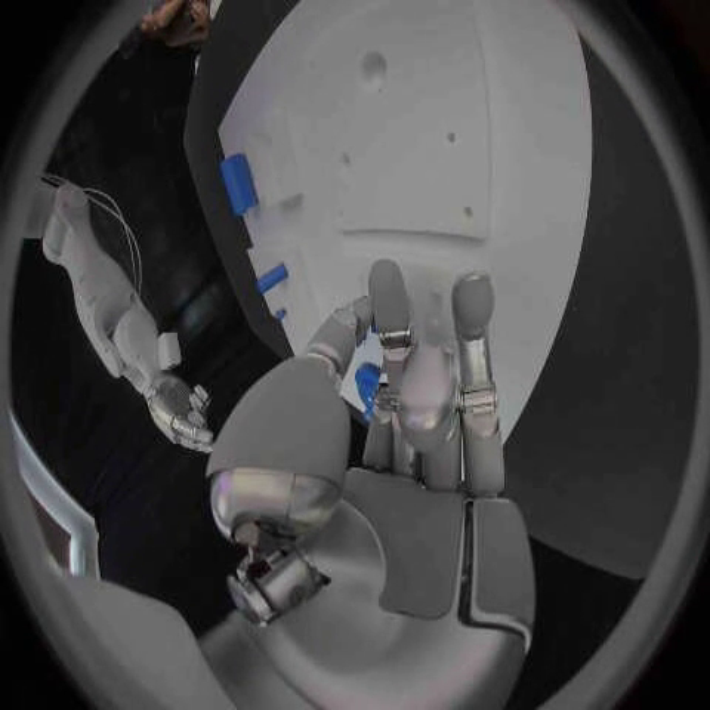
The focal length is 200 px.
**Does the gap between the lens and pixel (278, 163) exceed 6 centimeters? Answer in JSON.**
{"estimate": true}

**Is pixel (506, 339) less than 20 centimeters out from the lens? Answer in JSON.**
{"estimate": true}

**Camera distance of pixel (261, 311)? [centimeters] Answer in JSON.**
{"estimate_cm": 34.6}

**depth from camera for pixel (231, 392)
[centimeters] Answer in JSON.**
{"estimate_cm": 99.6}

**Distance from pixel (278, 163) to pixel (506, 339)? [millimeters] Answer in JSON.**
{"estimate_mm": 204}

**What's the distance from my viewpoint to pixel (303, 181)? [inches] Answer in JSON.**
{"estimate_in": 5.6}

